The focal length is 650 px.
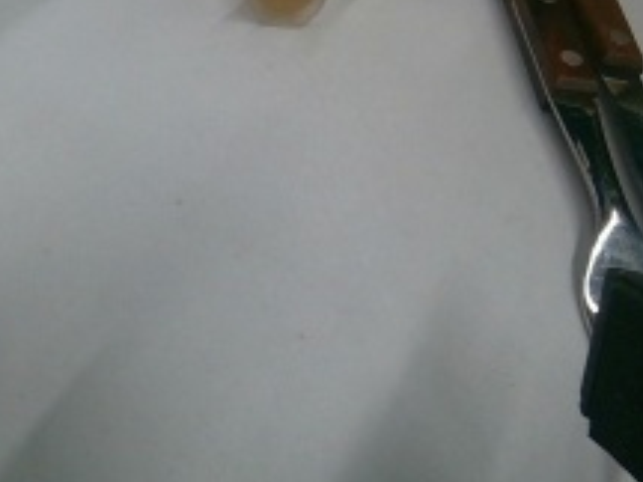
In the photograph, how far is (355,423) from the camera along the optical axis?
122mm

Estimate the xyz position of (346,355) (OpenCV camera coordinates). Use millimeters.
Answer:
(4, 23, 129)

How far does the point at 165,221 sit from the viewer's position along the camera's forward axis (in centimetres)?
13.6

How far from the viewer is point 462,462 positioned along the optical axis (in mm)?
123

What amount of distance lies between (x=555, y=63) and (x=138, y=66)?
109 millimetres

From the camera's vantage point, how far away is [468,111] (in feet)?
0.588

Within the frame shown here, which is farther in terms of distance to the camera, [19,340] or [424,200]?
[424,200]

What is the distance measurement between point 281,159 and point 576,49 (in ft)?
0.297

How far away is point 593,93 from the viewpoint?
0.182 meters

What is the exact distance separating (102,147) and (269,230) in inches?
1.70

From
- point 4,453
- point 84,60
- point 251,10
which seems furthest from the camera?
point 251,10

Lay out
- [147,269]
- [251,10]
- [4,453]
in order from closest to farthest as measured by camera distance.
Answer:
[4,453] → [147,269] → [251,10]

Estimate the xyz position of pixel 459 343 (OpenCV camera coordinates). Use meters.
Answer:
(0.027, 0.021, 0.138)

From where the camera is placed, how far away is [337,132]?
0.535ft

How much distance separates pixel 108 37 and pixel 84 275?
2.86 inches

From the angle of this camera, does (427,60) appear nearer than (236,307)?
No

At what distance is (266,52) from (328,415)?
100 millimetres

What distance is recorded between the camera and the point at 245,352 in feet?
0.407

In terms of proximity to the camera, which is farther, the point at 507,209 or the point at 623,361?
the point at 507,209

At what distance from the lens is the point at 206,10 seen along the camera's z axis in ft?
0.585

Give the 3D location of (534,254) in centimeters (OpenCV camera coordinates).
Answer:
(4.7, 0.3, 15.6)

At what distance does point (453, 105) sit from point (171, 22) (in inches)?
3.11

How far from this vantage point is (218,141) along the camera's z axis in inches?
6.00
